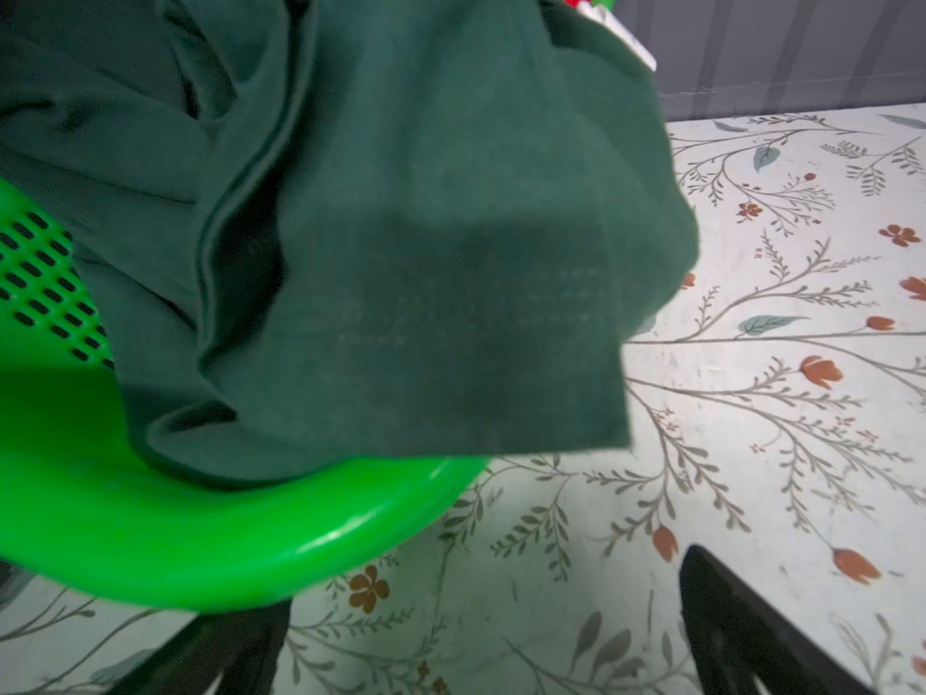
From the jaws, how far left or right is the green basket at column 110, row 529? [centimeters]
Around 6.2cm to the left.
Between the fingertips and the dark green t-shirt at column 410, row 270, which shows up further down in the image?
In the image, the fingertips appear further down.
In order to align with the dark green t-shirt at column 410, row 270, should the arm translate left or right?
That's left.
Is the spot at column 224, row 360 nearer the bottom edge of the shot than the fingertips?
No.
